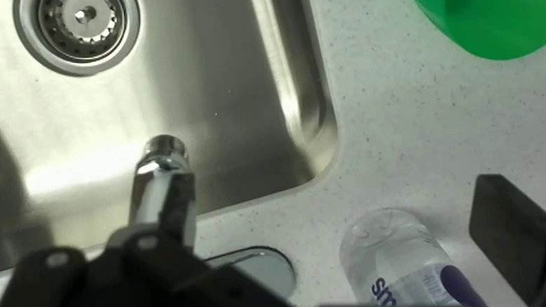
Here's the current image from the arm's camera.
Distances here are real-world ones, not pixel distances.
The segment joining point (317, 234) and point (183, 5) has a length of 247 mm.
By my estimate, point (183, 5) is 483 mm from the camera.
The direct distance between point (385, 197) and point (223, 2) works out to 233 mm.
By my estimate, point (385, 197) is 412 mm from the camera.
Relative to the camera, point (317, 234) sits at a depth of 420 mm.
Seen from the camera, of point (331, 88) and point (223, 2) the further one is point (223, 2).
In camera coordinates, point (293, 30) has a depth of 467 mm.
